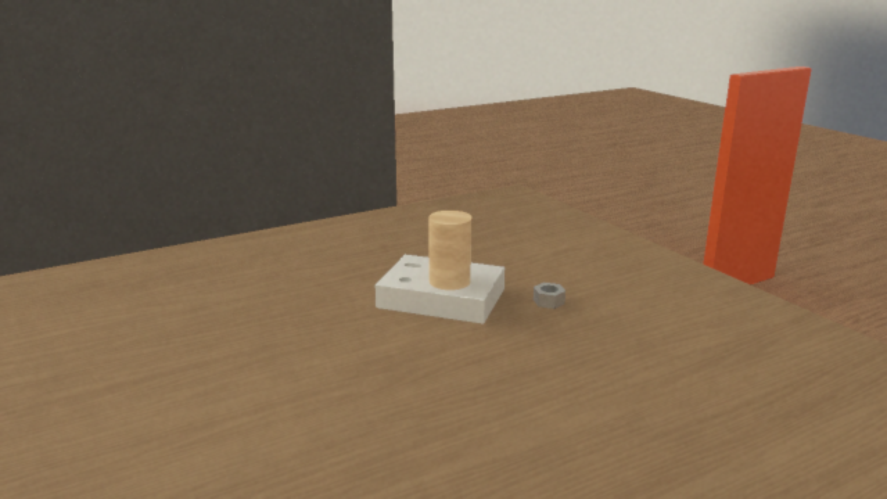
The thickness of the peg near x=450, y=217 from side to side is 28 millimeters.
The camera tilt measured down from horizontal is 22 deg.
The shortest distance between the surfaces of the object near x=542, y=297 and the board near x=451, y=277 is 23 millimeters.
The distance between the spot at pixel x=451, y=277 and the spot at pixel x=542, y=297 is 66 millimeters.
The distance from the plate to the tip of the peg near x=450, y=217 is 46 millimeters.
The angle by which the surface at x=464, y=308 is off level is 90 deg.
